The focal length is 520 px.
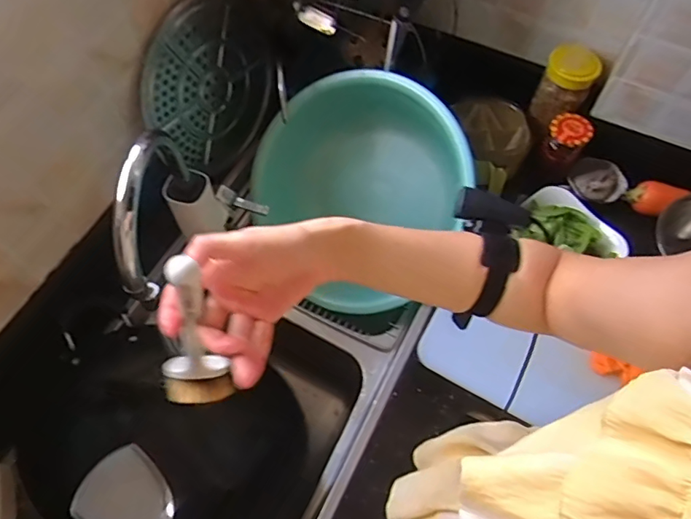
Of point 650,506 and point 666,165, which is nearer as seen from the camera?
point 650,506

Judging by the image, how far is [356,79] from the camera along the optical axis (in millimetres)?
798

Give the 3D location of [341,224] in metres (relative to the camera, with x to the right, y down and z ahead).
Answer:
(-0.003, -0.028, 0.417)

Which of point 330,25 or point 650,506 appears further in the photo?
point 330,25

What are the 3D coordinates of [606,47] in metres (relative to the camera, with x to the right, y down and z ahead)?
(0.431, -0.350, 0.852)

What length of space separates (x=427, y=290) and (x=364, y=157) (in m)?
0.500

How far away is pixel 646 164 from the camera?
0.873 metres

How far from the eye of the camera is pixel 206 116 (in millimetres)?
837

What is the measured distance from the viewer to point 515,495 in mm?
321

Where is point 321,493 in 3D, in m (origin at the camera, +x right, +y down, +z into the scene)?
(-0.034, 0.338, 0.746)

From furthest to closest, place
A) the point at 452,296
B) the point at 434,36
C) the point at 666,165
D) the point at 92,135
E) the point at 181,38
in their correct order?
the point at 434,36
the point at 666,165
the point at 181,38
the point at 92,135
the point at 452,296

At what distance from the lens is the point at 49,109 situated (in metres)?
0.607

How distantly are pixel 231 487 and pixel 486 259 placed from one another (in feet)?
1.773

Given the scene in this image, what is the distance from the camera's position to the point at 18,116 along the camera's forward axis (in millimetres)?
567

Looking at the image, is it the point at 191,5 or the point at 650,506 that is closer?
the point at 650,506

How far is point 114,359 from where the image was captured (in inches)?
29.47

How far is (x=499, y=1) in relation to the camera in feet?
2.793

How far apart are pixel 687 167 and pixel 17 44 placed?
0.952 meters

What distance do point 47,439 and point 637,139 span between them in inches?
38.79

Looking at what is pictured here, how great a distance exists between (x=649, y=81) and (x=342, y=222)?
635 mm

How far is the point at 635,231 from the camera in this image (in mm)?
843

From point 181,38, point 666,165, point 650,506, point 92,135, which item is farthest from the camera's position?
point 666,165

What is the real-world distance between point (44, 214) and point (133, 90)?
0.676 feet
